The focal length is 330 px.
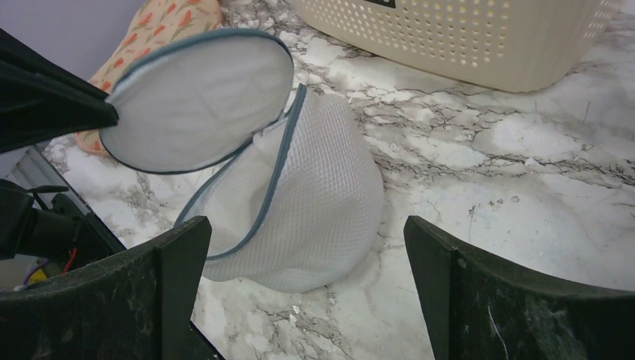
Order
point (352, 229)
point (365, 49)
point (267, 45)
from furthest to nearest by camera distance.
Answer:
1. point (365, 49)
2. point (352, 229)
3. point (267, 45)

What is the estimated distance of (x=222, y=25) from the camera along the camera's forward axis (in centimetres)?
51.1

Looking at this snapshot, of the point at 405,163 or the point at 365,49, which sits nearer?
the point at 405,163

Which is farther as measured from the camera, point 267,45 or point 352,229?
point 352,229

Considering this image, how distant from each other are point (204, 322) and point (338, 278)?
0.164 meters

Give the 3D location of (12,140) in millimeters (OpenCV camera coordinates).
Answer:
(-184, -25, 192)

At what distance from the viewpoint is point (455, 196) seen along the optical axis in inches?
11.75

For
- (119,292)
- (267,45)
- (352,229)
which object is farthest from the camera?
(352,229)

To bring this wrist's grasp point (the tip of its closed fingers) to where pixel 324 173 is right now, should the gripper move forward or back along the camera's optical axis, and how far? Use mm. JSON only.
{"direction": "forward", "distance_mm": 89}

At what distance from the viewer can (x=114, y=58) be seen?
511mm

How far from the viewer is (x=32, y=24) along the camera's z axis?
56.3 centimetres

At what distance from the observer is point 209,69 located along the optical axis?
21.6 cm

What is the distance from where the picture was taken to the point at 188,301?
12.3 centimetres

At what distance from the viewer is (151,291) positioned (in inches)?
3.76

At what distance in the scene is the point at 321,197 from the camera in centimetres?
24.0

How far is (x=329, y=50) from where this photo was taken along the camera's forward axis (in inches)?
16.73

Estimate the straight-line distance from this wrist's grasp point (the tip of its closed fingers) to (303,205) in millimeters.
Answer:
87

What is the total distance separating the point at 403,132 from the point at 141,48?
42.6cm

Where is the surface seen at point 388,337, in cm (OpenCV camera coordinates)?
(5.9, 13.4, 27.8)

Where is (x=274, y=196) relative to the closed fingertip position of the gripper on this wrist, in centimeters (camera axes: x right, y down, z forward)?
(-2.4, -0.9, 7.4)

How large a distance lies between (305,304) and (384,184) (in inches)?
5.59

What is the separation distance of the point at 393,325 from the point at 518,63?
0.246 meters

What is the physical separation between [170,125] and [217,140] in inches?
1.61

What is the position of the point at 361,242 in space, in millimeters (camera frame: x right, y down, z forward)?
(35, 52, 278)

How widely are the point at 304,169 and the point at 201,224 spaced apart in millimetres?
104

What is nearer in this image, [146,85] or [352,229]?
[146,85]

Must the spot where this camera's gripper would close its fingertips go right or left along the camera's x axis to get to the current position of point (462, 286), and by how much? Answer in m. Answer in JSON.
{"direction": "right", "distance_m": 0.047}
